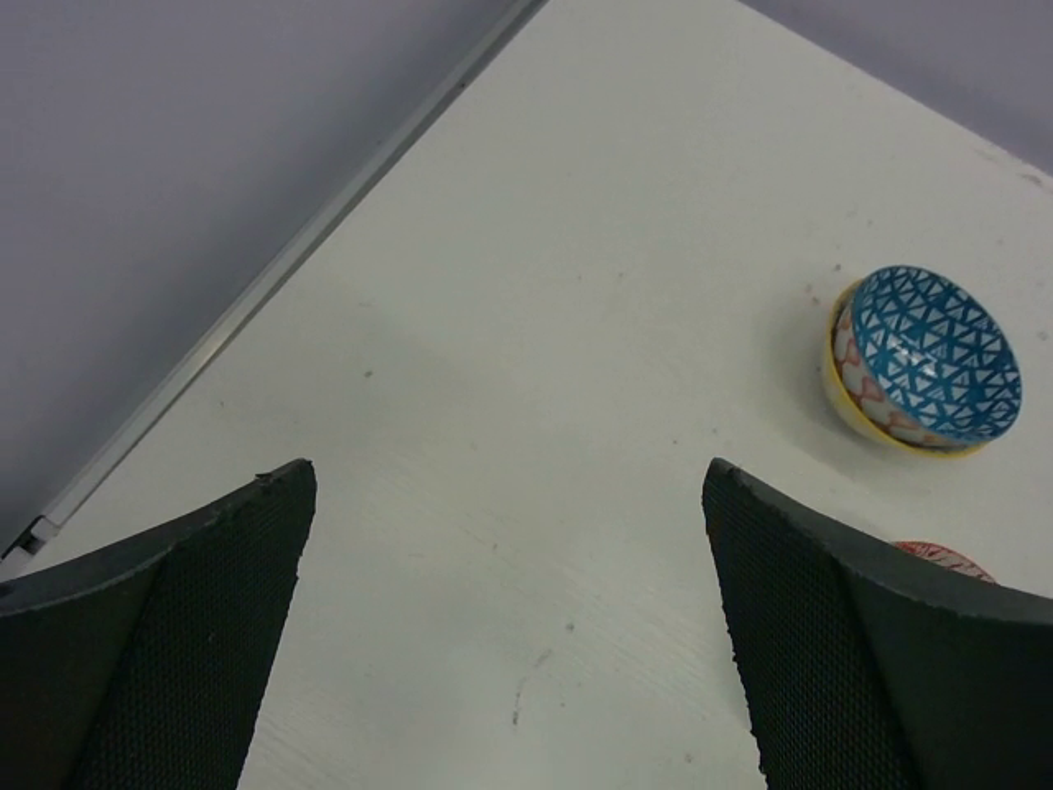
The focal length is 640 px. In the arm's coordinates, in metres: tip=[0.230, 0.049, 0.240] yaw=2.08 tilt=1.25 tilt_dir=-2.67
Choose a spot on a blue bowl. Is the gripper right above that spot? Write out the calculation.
Blue bowl: at (938, 354)
Spot straight below the gripper: (467, 606)
Error right in the picture ≈ 0.299 m
Error up in the picture ≈ 0.156 m
Picture right, in the arm's axes = (cos(yaw), sin(yaw)) = (cos(2.08), sin(2.08)) = (-0.487, 0.873)
Picture up, in the arm's axes = (-sin(yaw), cos(yaw)) = (-0.873, -0.487)
Move = error right · picture right + error up · picture up = 0.299 · (-0.487, 0.873) + 0.156 · (-0.873, -0.487) = (-0.282, 0.185) m
Goal = tip + move = (0.230, 0.049) + (-0.282, 0.185) = (-0.052, 0.234) m
Length of the move = √((-0.282)² + 0.185²) = 0.337 m
Lined up (within 0.02 m)? 0.337 ≥ 0.02, so no
